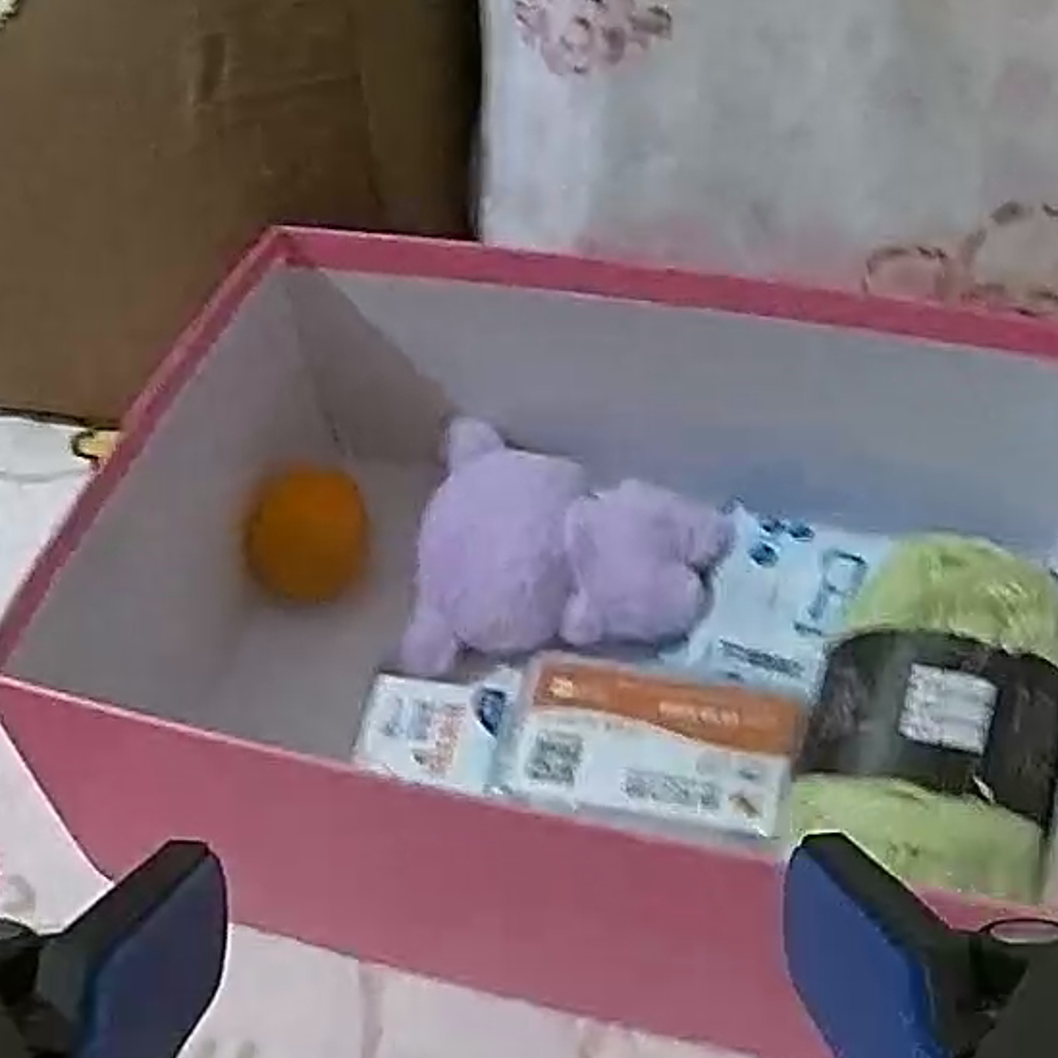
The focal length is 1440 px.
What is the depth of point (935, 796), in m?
0.350
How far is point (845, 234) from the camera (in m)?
0.433
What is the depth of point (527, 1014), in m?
0.399
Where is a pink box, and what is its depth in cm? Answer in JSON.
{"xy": [303, 353], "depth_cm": 52.4}
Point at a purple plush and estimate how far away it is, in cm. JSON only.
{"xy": [529, 554], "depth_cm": 46.8}
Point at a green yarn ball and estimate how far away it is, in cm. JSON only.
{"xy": [956, 588], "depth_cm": 36.8}
